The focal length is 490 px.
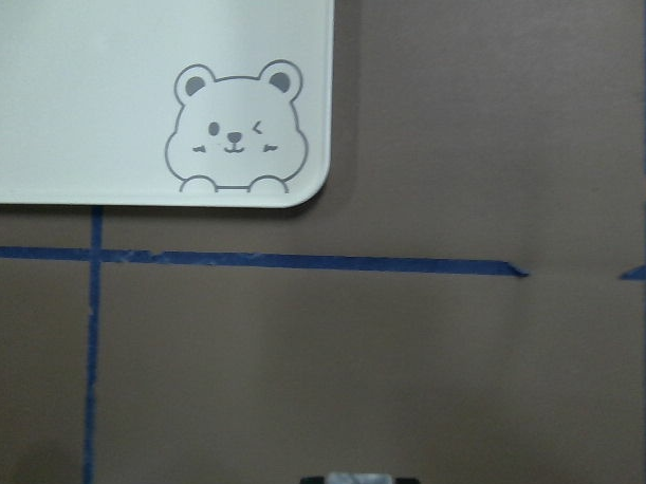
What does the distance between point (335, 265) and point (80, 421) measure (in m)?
0.240

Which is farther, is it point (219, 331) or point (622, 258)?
point (219, 331)

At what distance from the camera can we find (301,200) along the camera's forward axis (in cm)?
34.6

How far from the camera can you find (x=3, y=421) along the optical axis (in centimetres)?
40.1

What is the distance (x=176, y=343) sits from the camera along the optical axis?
0.371 metres

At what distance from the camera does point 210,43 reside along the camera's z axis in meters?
0.373

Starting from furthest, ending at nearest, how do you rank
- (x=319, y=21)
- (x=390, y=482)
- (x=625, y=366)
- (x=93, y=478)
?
1. (x=93, y=478)
2. (x=319, y=21)
3. (x=625, y=366)
4. (x=390, y=482)

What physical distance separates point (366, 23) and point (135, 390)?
1.062 feet

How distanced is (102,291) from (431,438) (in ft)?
0.890

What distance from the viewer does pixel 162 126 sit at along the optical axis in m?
0.379

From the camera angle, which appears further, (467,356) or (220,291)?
(220,291)

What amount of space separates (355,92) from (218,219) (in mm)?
137

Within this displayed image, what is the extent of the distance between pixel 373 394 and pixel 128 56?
321mm

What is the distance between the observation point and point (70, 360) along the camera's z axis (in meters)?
0.390

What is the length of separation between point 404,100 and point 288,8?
0.112 metres

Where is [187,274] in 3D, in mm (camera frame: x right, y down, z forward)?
(-103, 25, 371)

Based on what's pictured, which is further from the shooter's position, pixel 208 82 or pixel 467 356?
pixel 208 82

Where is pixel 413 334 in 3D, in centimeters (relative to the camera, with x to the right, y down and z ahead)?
(6.2, 6.3, 33.4)

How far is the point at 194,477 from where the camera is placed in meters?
0.363

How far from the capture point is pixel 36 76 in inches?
15.96

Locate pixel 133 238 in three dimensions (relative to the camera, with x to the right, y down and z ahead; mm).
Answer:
(-148, -3, 382)

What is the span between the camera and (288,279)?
35.4 cm

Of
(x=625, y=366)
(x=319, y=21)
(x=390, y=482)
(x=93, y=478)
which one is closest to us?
(x=390, y=482)
